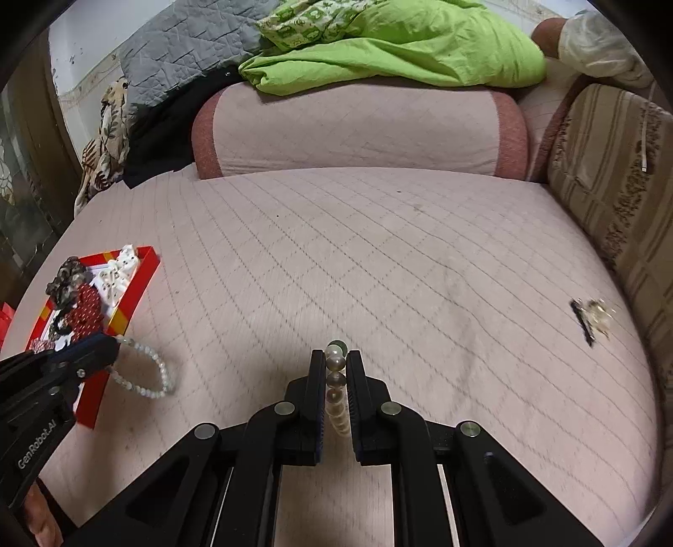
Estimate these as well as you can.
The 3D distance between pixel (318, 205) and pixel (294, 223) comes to 5.3cm.
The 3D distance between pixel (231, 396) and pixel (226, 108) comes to 57.8cm.
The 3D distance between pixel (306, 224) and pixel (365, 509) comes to 32.9cm.
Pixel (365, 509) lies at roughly 13.4cm from the camera.
